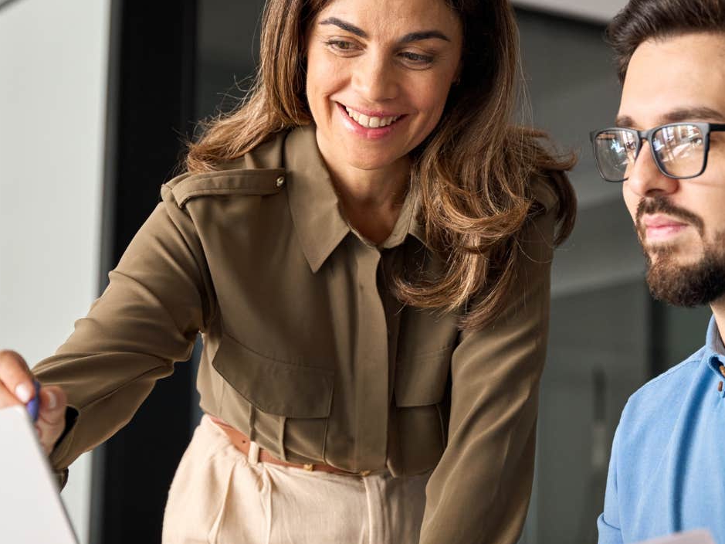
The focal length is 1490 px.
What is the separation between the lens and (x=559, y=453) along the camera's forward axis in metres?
4.25

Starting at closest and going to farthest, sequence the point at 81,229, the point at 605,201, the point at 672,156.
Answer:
the point at 672,156 < the point at 81,229 < the point at 605,201

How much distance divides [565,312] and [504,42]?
270cm

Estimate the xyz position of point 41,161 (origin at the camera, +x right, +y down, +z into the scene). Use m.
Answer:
(-0.77, -0.26, 3.63)

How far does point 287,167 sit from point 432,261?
0.66ft

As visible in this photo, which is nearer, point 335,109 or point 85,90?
point 335,109

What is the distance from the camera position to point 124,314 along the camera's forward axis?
58.9 inches

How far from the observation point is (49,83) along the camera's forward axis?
3.65 meters

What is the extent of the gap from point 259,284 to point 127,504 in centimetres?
201

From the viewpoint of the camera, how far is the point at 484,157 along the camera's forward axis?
5.47 ft

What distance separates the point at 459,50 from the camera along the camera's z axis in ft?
5.49

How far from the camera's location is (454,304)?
1615 mm

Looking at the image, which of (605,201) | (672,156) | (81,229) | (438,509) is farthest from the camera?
(605,201)

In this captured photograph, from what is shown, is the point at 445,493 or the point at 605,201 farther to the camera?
the point at 605,201

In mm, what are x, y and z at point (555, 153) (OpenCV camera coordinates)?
(237, -146, 1823)

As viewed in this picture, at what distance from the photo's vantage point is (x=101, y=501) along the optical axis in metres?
3.53

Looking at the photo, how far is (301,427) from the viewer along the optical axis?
1628 millimetres

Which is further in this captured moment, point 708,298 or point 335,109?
point 335,109

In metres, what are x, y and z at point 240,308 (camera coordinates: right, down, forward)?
(-0.13, 0.04, 1.63)

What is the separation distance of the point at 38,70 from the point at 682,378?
256 centimetres

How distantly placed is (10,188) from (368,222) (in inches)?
80.1

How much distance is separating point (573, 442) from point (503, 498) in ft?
9.19

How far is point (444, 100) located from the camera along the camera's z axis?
1.67m
